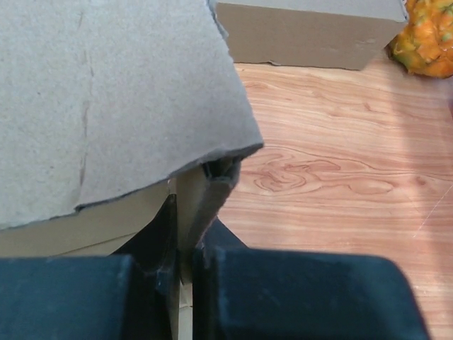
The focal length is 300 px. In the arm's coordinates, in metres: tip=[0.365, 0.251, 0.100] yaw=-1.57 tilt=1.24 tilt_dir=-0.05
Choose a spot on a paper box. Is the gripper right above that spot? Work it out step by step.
Paper box: at (69, 100)
Going straight down, the gripper lands at: (173, 204)
Error right in the picture ≈ -0.030 m
Error up in the picture ≈ 0.000 m
Picture right, in the arm's axes = (cos(yaw), sin(yaw)) = (cos(-1.57), sin(-1.57)) = (0.001, -1.000)
Picture up, in the arm's axes = (-sin(yaw), cos(yaw)) = (1.000, 0.001)
Move = error right × picture right + error up × picture up = -0.030 × (0.001, -1.000) + 0.000 × (1.000, 0.001) = (0.000, 0.030) m
Goal = tip + move = (0.365, 0.251) + (0.000, 0.030) = (0.365, 0.281) m
Length of the move = √(0.000² + 0.030²) = 0.030 m
Lined up (within 0.02 m)? 0.030 ≥ 0.02, so no
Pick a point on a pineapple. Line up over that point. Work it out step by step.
Pineapple: at (433, 52)
Going straight down, the gripper lands at: (173, 204)
Error right in the picture ≈ 0.240 m
Error up in the picture ≈ 0.159 m
Picture right, in the arm's axes = (cos(yaw), sin(yaw)) = (cos(-1.57), sin(-1.57)) = (0.001, -1.000)
Picture up, in the arm's axes = (-sin(yaw), cos(yaw)) = (1.000, 0.001)
Move = error right × picture right + error up × picture up = 0.240 × (0.001, -1.000) + 0.159 × (1.000, 0.001) = (0.159, -0.240) m
Goal = tip + move = (0.365, 0.251) + (0.159, -0.240) = (0.524, 0.011) m
Length of the move = √(0.159² + (-0.240)²) = 0.288 m
Lined up before the move (within 0.02 m)? 0.288 ≥ 0.02, so no
